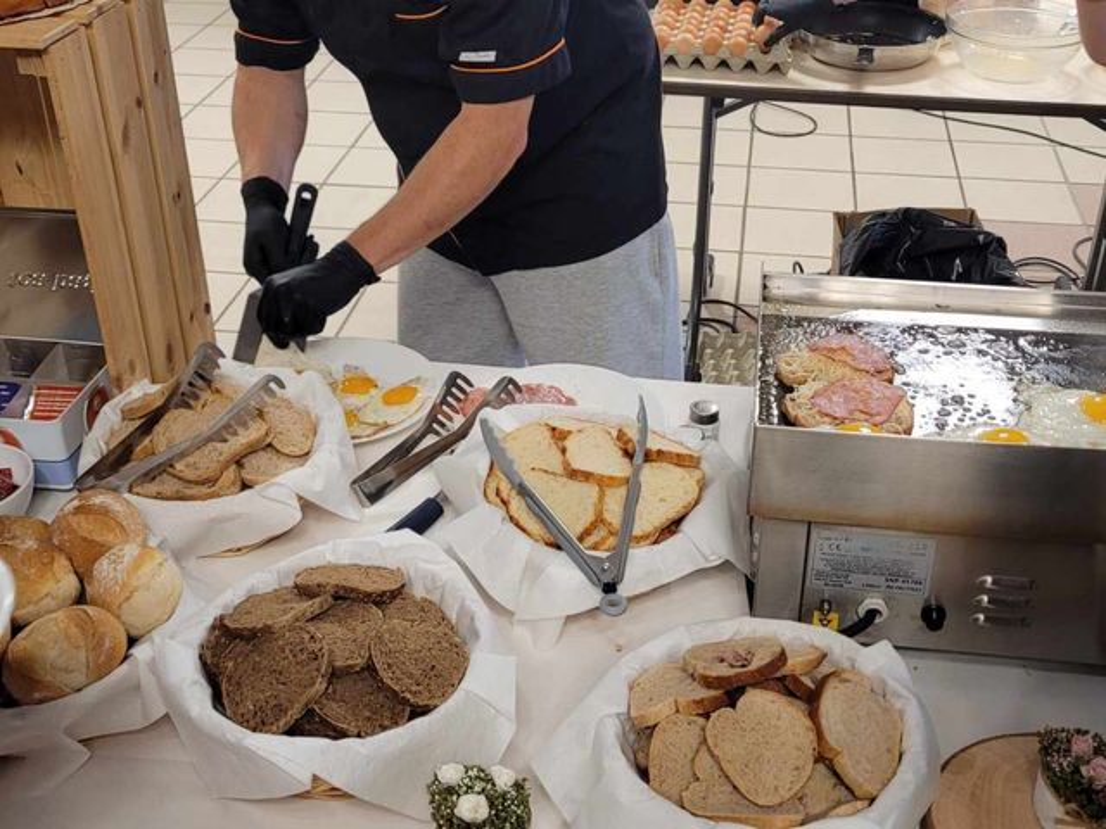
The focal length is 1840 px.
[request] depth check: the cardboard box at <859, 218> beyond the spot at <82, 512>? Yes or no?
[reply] Yes
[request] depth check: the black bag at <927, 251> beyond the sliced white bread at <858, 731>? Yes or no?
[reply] Yes
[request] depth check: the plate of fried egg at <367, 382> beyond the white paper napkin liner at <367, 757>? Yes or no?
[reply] Yes
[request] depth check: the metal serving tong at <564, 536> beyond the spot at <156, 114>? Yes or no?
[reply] No
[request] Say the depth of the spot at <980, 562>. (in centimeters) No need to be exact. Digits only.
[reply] 172
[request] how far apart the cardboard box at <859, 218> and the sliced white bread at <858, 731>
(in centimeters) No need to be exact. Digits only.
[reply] 188
